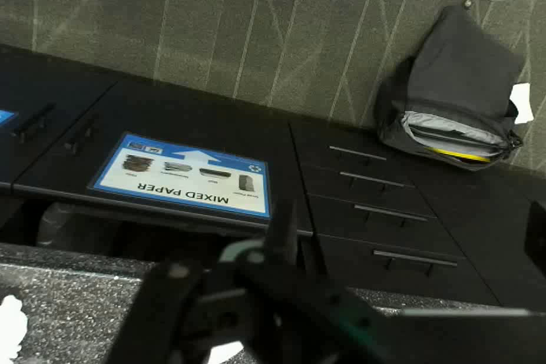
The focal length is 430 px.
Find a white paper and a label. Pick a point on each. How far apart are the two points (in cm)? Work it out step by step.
White paper: at (519, 95), depth ≈ 140.7 cm
Label: at (174, 173), depth ≈ 77.5 cm
Difference in the image plane ≈ 92.4 cm
Depth difference = 140.7 − 77.5 = 63.2 cm
Total distance = √(difference in the image plane² + depth difference²) = √(92.4² + 63.2²) = 111.9 cm
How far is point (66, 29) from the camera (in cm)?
114.5
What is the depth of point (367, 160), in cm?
113.1
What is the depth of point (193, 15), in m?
1.180
